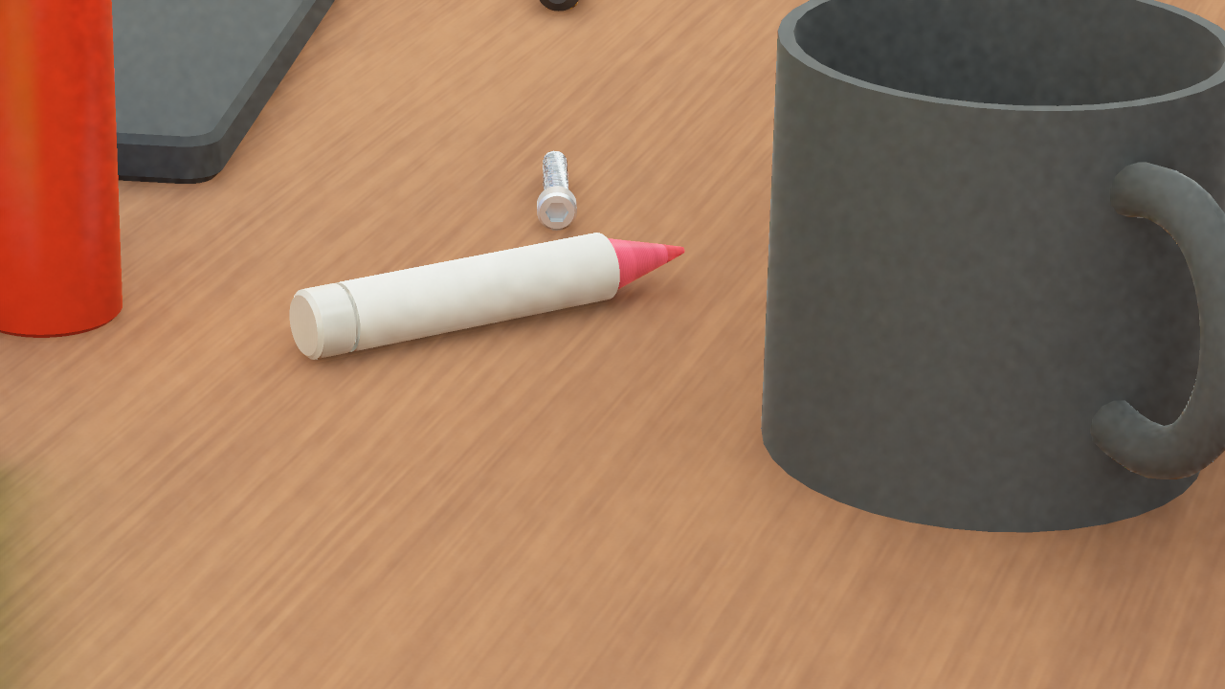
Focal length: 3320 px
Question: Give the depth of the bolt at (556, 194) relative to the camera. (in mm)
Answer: 766mm

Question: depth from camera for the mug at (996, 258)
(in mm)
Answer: 601mm

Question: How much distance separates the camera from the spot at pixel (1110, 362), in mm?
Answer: 613mm

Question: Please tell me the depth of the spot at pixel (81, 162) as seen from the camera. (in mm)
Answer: 689mm

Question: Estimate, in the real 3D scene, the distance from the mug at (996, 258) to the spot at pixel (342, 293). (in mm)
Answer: 154mm

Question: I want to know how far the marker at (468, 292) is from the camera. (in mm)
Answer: 702mm

